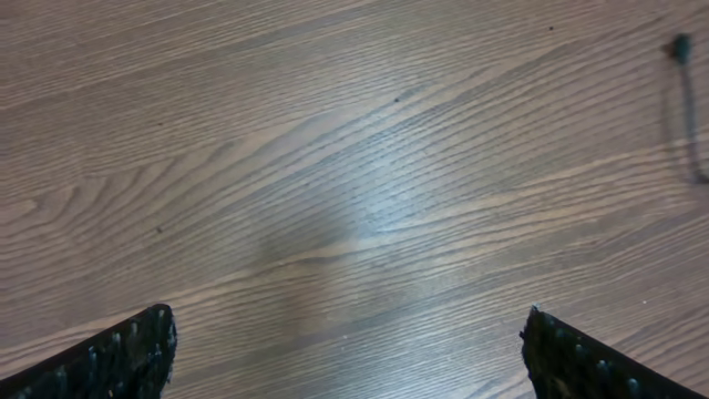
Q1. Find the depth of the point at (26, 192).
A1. 0.328 metres.

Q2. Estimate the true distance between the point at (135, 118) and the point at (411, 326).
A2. 0.323 metres.

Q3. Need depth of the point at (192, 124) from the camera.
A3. 0.338 metres.

